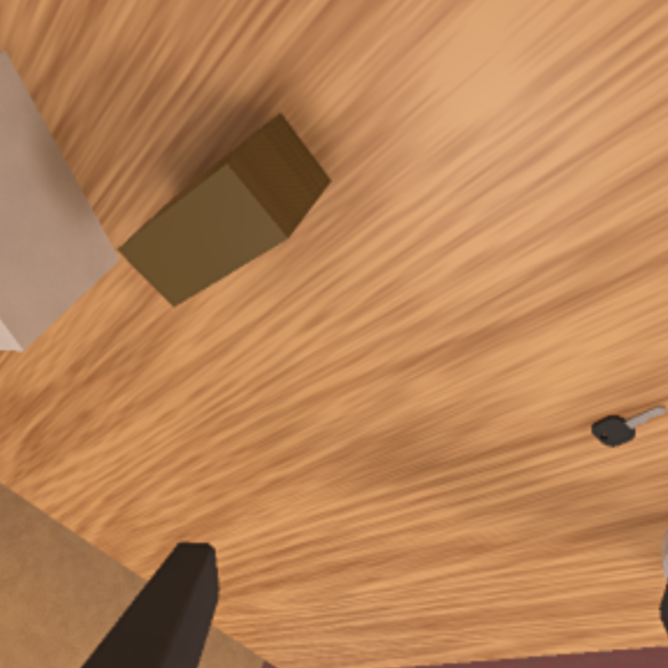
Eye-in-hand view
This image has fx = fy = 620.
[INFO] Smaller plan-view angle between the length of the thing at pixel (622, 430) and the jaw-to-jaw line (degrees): 53
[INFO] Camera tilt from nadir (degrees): 45
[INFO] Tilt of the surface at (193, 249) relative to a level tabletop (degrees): 0
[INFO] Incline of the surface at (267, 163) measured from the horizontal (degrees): 90
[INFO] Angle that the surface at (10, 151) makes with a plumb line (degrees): 0
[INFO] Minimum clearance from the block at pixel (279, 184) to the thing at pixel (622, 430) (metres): 0.188
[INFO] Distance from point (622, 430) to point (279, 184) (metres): 0.217
